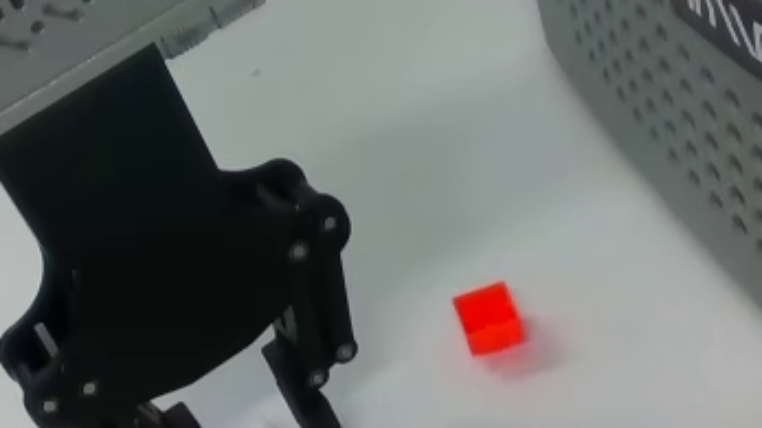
the small red cube_width = 0.016m.
the small red cube camera depth = 0.369m.
